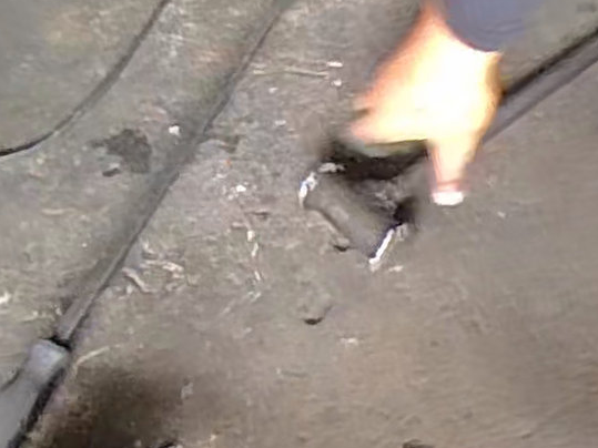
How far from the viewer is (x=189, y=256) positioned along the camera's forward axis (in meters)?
0.674

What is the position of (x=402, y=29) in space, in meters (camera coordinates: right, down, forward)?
(0.107, -0.202, 0.844)

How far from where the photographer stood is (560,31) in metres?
0.822

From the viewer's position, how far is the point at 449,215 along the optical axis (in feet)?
2.231

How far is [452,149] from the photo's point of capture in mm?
588

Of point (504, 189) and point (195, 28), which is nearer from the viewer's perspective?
point (504, 189)

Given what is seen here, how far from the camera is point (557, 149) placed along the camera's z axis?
73.2 centimetres

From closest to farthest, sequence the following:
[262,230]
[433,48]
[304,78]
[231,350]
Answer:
[433,48]
[231,350]
[262,230]
[304,78]

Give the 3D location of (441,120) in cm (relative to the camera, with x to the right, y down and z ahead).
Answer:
(10.2, -7.4, 58.1)

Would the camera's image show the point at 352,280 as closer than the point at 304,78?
Yes

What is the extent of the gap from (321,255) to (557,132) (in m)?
0.255

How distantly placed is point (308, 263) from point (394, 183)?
96mm

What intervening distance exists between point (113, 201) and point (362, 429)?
0.960ft

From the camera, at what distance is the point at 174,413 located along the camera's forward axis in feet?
1.945

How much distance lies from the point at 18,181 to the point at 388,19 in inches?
15.78

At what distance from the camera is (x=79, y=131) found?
0.748 meters

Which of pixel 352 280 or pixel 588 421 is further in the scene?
pixel 352 280

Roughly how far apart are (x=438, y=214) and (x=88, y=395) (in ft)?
1.019

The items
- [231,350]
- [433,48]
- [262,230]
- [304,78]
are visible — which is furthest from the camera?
[304,78]

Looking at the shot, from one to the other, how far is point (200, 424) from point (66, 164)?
0.277 meters

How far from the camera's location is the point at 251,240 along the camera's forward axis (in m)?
0.683

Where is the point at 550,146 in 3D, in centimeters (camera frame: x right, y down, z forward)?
(22.8, -7.0, 73.2)

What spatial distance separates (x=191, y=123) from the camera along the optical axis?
75.5cm
